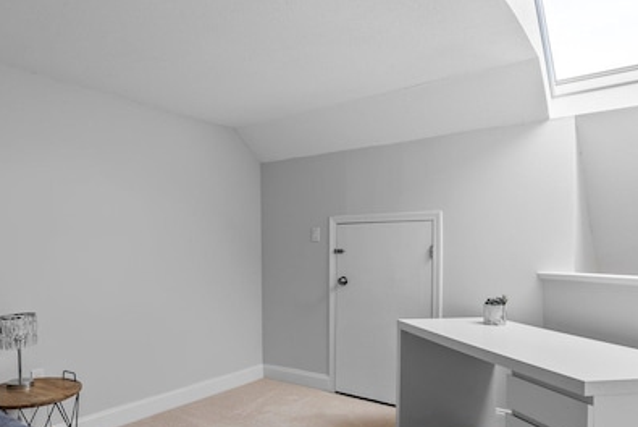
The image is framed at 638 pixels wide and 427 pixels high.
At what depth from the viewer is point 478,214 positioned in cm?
341

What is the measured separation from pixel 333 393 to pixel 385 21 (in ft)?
8.82

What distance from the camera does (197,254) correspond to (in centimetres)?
364

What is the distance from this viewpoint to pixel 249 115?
3.72 meters

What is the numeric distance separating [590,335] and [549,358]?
0.97m

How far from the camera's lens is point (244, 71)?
2.83 meters

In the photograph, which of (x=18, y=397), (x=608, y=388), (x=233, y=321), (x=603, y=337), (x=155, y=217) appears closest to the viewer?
(x=608, y=388)

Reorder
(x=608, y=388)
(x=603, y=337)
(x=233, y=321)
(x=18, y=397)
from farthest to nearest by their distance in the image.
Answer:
(x=233, y=321) → (x=603, y=337) → (x=18, y=397) → (x=608, y=388)

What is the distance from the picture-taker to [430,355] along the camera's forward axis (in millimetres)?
3002

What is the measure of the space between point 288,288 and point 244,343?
1.98ft

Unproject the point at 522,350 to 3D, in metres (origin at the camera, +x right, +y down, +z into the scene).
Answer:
(0.85, 0.59, 2.18)

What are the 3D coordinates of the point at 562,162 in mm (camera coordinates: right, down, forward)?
(1400, -277, 3161)

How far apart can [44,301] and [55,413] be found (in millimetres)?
661

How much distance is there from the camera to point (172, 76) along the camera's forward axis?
2.83m

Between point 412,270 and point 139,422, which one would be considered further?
point 412,270

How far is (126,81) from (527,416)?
8.74 feet

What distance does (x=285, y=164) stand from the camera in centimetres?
421

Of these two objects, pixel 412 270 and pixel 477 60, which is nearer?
pixel 477 60

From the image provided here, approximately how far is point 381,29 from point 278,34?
1.57 feet

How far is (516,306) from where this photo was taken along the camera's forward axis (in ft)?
10.6

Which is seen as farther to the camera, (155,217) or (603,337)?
(155,217)

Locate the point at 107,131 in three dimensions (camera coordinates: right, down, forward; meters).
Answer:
(-1.36, -0.52, 3.01)

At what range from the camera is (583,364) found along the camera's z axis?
192 centimetres
